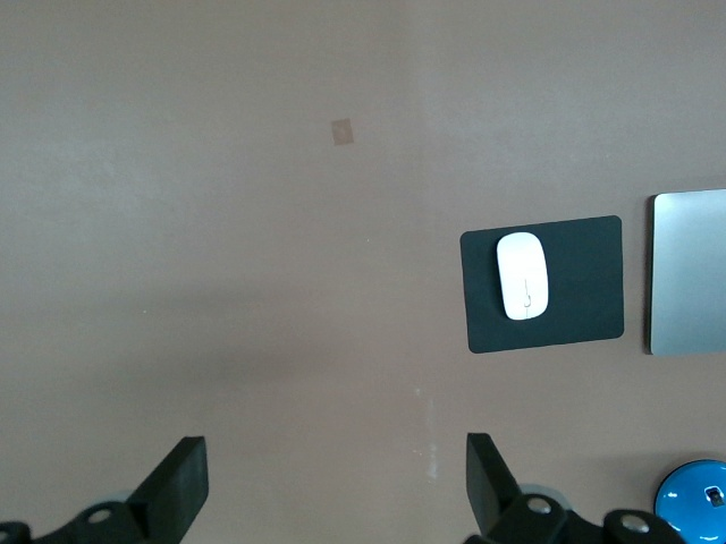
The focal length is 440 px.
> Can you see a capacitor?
No
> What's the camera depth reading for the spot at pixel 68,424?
It's about 60.4 centimetres away.
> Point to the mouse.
522,275
